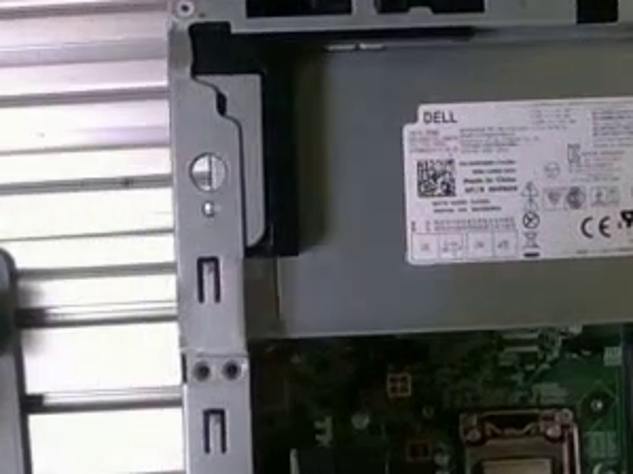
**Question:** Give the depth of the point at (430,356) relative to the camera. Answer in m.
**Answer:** 0.372 m

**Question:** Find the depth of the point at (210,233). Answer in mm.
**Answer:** 207 mm

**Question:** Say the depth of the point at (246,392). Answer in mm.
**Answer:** 209 mm

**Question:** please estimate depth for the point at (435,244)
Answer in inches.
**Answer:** 8.9 in

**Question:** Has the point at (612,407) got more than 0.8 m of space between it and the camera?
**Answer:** nope

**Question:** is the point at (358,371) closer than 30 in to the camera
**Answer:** yep

